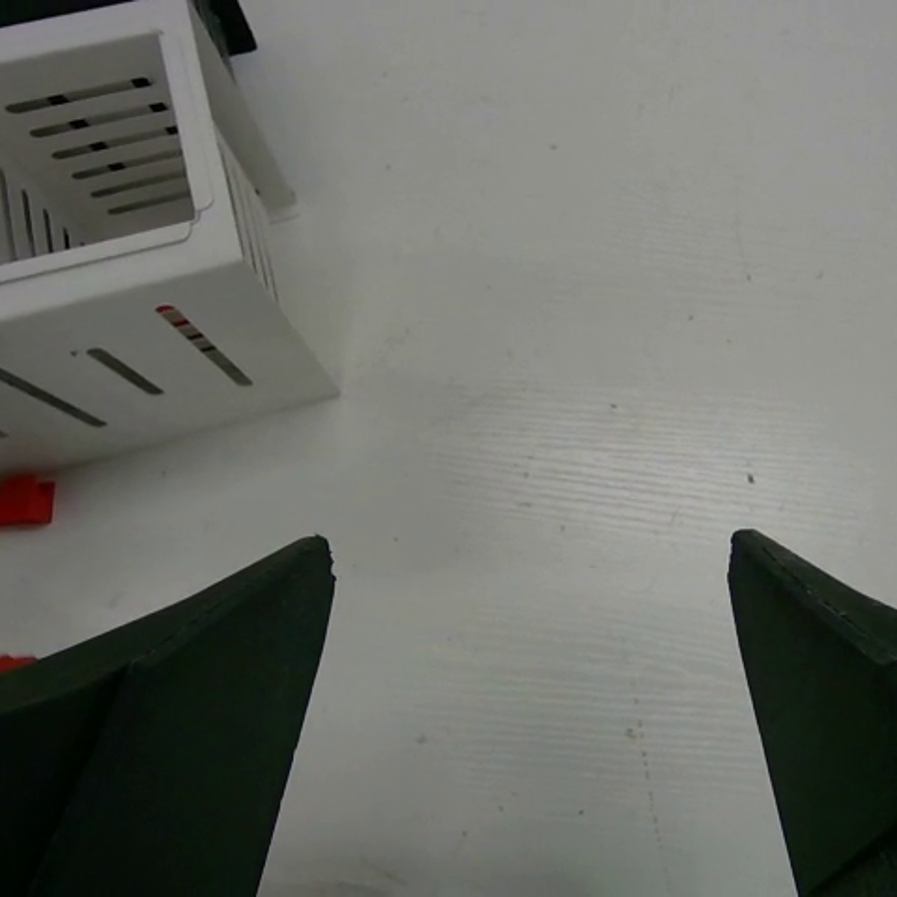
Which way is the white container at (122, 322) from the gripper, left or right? left
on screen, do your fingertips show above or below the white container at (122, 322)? below
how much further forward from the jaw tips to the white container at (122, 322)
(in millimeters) 105
